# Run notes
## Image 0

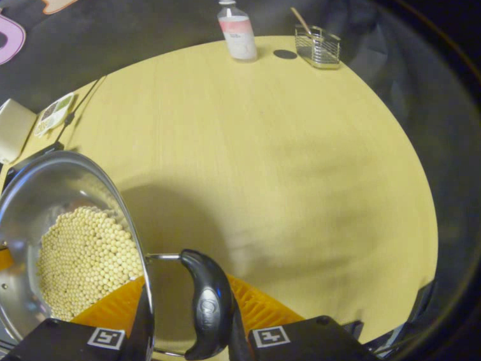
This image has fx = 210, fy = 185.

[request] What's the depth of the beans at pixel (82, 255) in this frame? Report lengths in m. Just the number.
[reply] 0.16
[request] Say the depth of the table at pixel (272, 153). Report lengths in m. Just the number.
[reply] 0.25
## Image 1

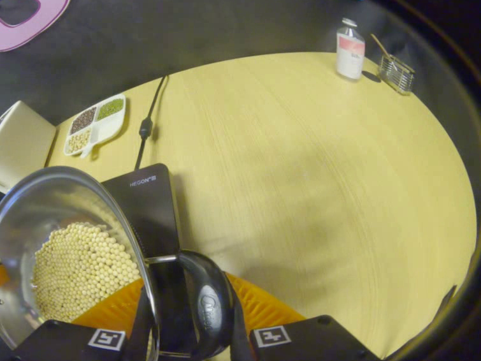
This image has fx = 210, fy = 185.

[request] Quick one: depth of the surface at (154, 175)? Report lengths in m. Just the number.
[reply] 0.19
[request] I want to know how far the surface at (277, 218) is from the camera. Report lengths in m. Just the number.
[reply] 0.20
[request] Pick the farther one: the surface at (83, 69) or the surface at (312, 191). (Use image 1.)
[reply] surface at (83, 69)
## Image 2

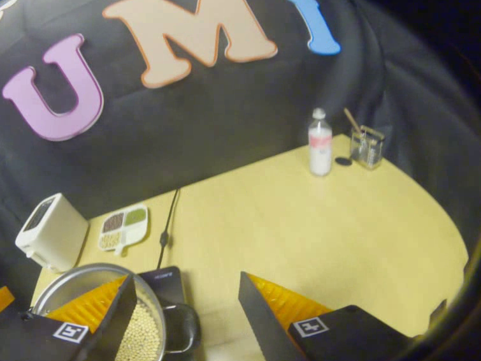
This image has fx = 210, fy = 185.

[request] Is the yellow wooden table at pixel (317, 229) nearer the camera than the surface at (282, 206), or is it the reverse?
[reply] yellow wooden table at pixel (317, 229)
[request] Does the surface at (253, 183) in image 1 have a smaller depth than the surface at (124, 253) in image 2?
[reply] Yes
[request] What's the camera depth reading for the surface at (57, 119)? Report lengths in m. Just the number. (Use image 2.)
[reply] 0.29
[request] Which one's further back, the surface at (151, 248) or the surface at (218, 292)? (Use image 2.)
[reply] surface at (151, 248)
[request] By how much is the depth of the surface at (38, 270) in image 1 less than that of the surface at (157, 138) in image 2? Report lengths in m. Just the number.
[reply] 0.30
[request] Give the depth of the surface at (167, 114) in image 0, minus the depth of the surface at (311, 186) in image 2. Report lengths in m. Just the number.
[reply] -0.16
